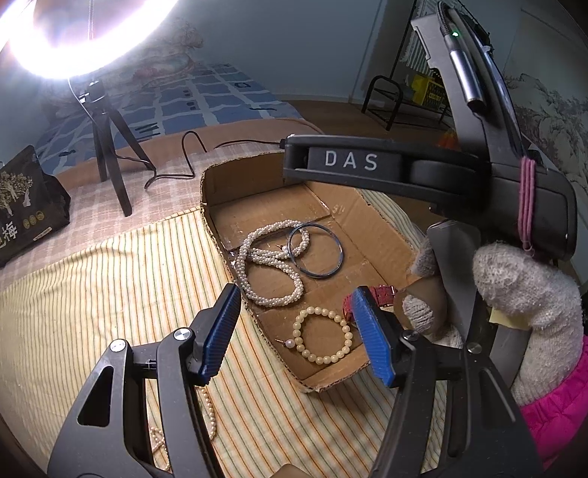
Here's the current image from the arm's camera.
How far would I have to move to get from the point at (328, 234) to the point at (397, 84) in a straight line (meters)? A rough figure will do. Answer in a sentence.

The estimated distance from the point at (397, 84) to the point at (328, 234) is 1.66 m.

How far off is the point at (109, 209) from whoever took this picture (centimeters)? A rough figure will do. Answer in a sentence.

The point at (109, 209) appears at a camera distance of 27 cm.

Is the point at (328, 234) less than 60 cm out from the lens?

yes

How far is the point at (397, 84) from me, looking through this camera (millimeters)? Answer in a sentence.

Looking through the camera, the point at (397, 84) is about 1298 mm away.

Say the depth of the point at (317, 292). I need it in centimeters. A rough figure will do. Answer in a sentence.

The point at (317, 292) appears at a camera distance of 25 cm.

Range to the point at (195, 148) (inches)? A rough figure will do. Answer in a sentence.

The point at (195, 148) sits 16 in from the camera.

